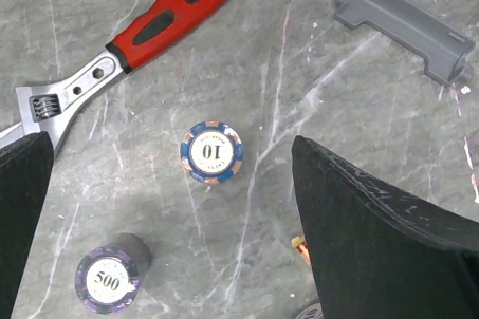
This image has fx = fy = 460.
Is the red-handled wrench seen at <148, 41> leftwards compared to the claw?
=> yes
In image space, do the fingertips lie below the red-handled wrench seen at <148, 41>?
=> yes
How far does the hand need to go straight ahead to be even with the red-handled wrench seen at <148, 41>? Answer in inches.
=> 6.9 in
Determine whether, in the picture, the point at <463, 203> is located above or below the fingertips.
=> below
